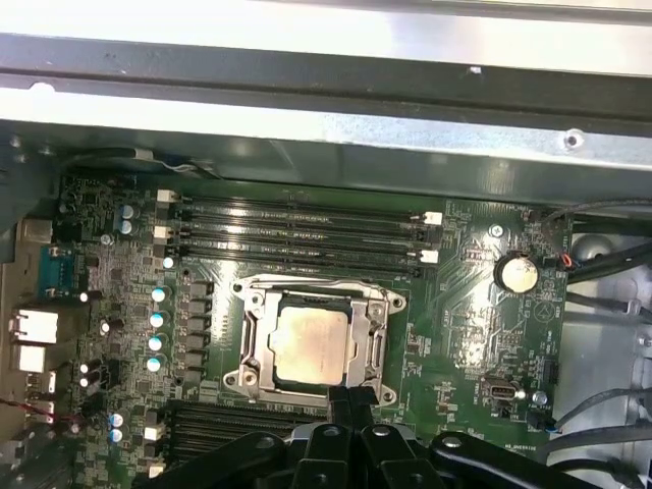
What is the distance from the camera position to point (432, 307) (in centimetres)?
23.8

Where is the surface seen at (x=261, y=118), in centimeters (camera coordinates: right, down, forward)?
(-1.4, -2.9, 8.8)

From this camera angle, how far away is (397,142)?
0.087 metres

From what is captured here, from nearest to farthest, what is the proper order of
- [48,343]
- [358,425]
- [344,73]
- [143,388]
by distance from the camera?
[344,73]
[358,425]
[48,343]
[143,388]

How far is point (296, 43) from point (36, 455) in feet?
0.906

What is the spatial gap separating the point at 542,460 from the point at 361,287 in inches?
5.66

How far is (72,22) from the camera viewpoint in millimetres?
88

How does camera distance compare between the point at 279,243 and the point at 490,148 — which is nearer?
the point at 490,148

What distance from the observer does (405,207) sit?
23.5 cm

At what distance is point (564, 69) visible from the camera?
8.3 cm

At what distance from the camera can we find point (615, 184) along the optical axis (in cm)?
16.0

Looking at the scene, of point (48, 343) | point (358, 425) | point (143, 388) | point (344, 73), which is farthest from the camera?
point (143, 388)

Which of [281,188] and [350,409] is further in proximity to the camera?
[281,188]

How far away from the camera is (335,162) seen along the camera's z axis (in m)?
0.171

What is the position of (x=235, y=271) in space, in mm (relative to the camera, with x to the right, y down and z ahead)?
(-53, 13, 242)

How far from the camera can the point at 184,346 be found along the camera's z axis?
9.62 inches

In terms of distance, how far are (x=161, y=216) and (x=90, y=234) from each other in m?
0.057

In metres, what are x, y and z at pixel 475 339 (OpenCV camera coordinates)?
(0.089, 0.053, 0.238)

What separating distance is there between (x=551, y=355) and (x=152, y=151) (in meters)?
0.248

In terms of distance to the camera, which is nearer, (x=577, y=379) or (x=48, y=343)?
(x=48, y=343)

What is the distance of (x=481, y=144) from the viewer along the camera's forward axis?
8.6 cm

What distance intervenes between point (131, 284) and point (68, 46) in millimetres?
181

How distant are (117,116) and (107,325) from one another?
0.596 feet
